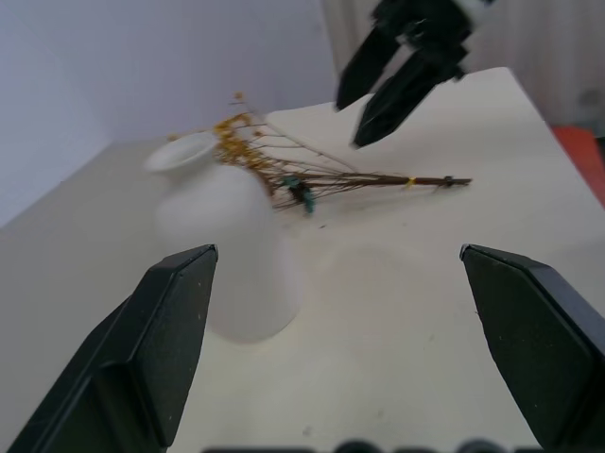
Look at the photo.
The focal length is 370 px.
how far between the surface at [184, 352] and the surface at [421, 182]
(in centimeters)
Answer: About 33.0 cm.
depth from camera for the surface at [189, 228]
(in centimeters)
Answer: 22.4 cm or so.
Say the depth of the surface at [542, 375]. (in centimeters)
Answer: Maybe 6.9 cm.
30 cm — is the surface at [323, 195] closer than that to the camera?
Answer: Nope
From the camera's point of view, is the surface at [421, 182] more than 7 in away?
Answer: Yep
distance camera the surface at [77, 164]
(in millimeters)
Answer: 748 mm from the camera.
